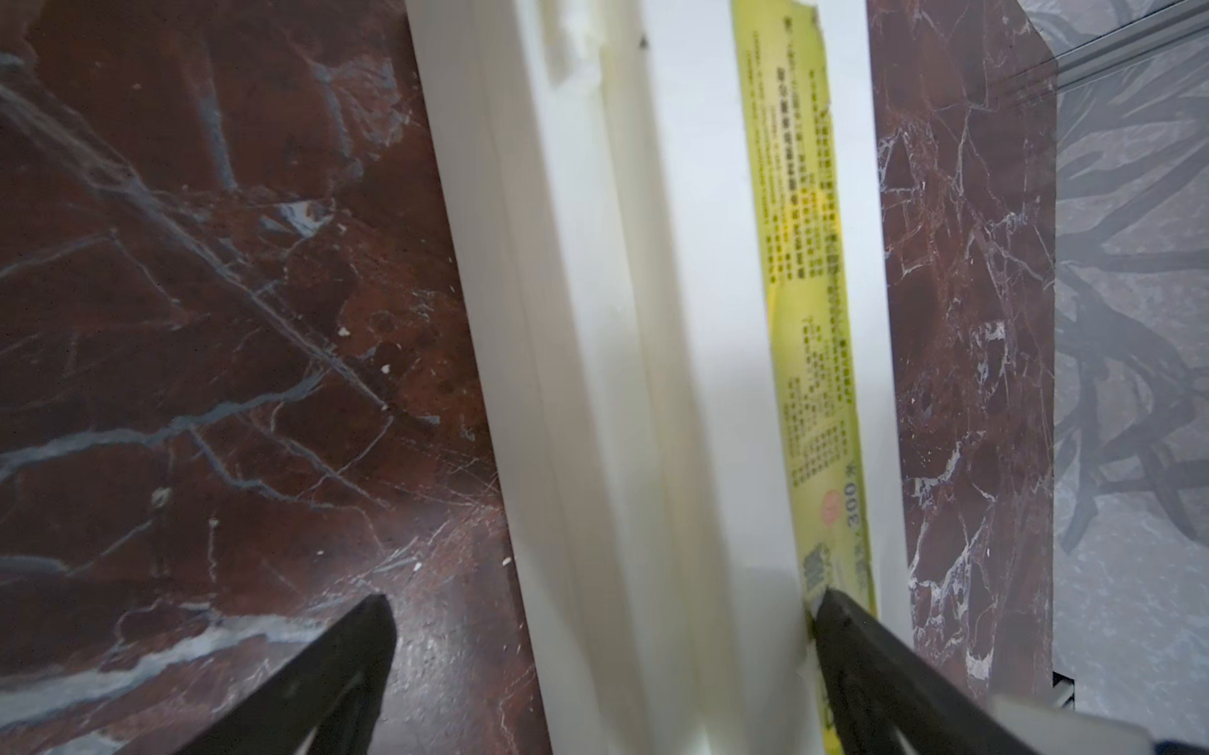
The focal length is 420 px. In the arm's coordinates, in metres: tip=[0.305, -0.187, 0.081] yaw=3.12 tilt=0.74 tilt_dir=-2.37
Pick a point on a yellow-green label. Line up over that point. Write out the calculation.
Yellow-green label: pixel (778, 35)
Going straight down, the gripper lands at: (505, 535)
Error right in the picture ≈ 0.026 m
Error up in the picture ≈ 0.116 m
Picture right, in the arm's axes = (cos(yaw), sin(yaw)) = (cos(3.12), sin(3.12)) = (-1.000, 0.022)
Picture up, in the arm's axes = (-sin(yaw), cos(yaw)) = (-0.022, -1.000)
Move = error right × picture right + error up × picture up = 0.026 × (-1.000, 0.022) + 0.116 × (-0.022, -1.000) = (-0.029, -0.115) m
Target = tip + move = (0.305, -0.187) + (-0.029, -0.115) = (0.276, -0.302) m
Distance to move = √((-0.029)² + (-0.115)²) = 0.119 m
Lined up to begin with (within 0.02 m)? 0.119 ≥ 0.02, so no
